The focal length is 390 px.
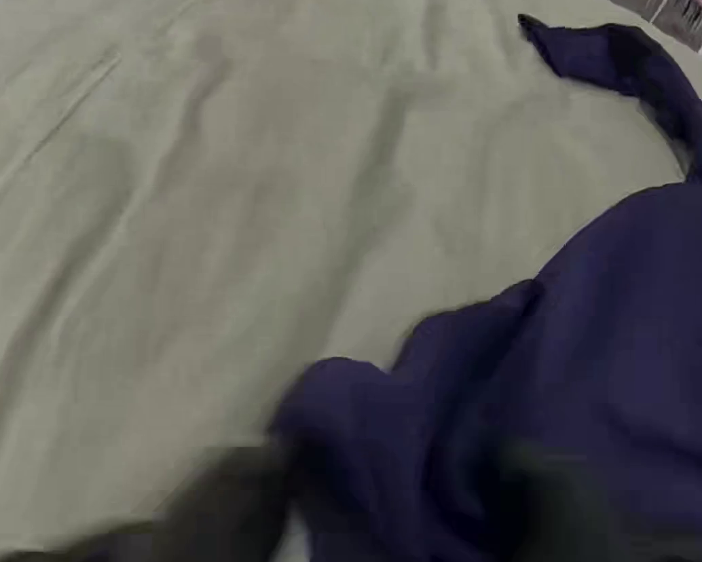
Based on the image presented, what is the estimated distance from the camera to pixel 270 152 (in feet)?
0.657

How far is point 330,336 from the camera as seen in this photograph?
0.507 ft

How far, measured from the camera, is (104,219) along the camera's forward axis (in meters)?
0.171

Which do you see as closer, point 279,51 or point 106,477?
point 106,477

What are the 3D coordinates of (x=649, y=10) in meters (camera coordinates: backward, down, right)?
(-2.920, -3.317, 3.513)

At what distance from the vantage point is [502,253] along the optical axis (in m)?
0.182

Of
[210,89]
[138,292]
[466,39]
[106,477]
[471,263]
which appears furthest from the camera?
[466,39]

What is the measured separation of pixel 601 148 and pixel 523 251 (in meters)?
0.144

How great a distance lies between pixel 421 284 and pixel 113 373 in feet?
0.451

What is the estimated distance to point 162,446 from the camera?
126 mm

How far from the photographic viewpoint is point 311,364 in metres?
0.146

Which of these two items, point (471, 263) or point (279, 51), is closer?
point (471, 263)

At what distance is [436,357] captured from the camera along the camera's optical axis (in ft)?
0.455

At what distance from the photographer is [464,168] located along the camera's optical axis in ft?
0.683

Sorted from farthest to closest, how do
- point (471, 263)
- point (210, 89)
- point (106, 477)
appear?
point (210, 89)
point (471, 263)
point (106, 477)

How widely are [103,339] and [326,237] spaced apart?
109 mm

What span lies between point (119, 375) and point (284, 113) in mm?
168

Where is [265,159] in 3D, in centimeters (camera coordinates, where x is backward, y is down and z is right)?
(-19.7, -6.5, -4.7)

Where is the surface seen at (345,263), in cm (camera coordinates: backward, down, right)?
(-17.1, -0.8, -0.2)

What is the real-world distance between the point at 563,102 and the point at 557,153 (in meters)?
0.079

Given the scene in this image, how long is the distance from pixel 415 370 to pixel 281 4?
347 mm

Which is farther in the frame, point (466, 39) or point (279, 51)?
point (466, 39)

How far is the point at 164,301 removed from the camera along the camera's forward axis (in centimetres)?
15.4
